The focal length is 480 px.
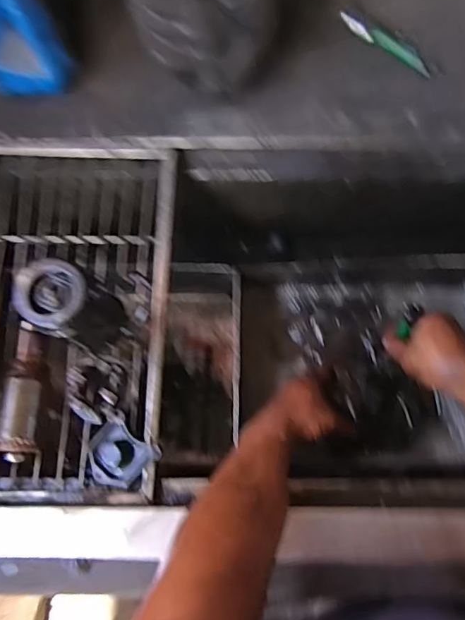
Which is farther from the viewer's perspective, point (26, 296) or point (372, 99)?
point (372, 99)

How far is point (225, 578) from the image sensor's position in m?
0.34

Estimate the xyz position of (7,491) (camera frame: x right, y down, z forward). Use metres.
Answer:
(-0.244, 0.202, 0.527)

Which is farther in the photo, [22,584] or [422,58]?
[422,58]

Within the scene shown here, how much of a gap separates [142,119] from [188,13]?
5.36 inches

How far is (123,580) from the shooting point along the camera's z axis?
19.54 inches

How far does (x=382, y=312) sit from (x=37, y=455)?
0.49 meters

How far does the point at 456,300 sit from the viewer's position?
689 millimetres

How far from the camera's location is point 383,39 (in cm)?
62.6

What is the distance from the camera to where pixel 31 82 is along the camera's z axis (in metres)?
0.64

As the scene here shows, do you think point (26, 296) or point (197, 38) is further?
point (197, 38)

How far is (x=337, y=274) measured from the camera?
0.72 metres

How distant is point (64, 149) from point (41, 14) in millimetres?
138

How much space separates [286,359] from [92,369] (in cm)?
27.4

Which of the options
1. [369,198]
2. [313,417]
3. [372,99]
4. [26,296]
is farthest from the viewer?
[369,198]

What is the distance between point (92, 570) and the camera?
1.601 ft

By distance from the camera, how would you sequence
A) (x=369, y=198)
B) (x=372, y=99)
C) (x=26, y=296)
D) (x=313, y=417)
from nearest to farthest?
(x=26, y=296)
(x=313, y=417)
(x=372, y=99)
(x=369, y=198)

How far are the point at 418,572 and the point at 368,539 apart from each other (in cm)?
5.6

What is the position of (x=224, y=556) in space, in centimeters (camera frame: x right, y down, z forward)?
(-0.6, 19.4, 35.8)

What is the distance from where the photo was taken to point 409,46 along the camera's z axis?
618mm

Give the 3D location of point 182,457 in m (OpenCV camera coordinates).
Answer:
(-0.073, 0.223, 0.700)

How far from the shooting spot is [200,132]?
0.62m

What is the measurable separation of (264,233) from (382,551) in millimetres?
489
